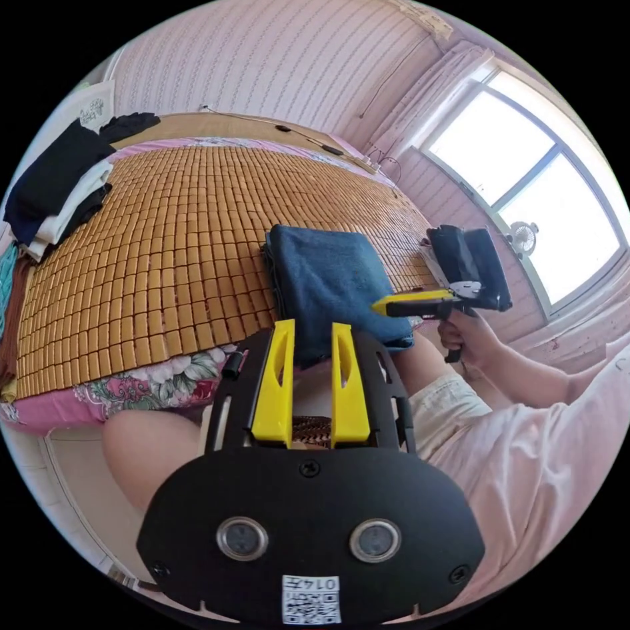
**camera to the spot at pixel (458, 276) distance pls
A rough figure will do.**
54 cm.

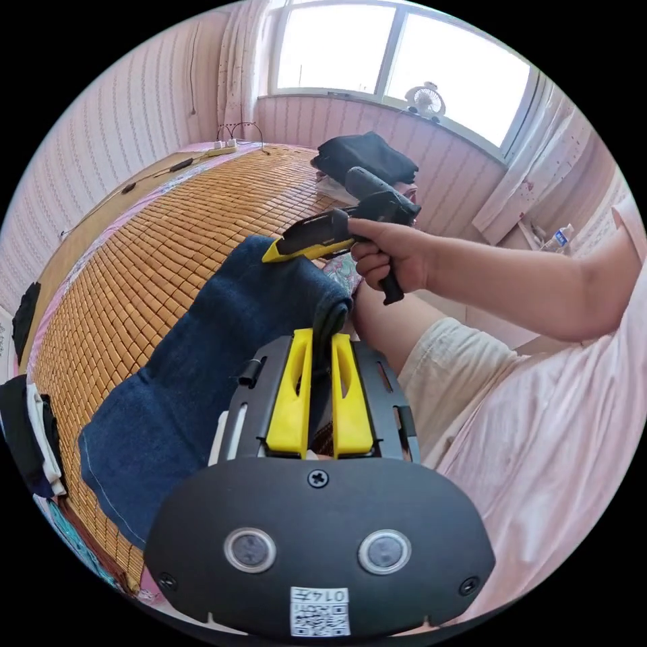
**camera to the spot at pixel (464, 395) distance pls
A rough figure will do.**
16 cm.

